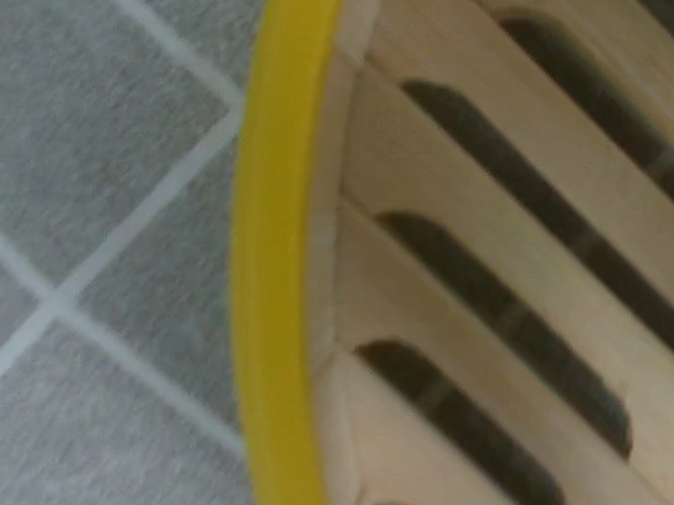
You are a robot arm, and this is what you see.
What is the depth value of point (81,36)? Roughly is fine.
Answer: 17 cm
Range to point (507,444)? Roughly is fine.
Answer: 16 cm
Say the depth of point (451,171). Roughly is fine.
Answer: 15 cm
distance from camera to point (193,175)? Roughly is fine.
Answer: 17 cm
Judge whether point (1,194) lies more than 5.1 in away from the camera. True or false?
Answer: true
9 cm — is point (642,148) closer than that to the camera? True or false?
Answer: false
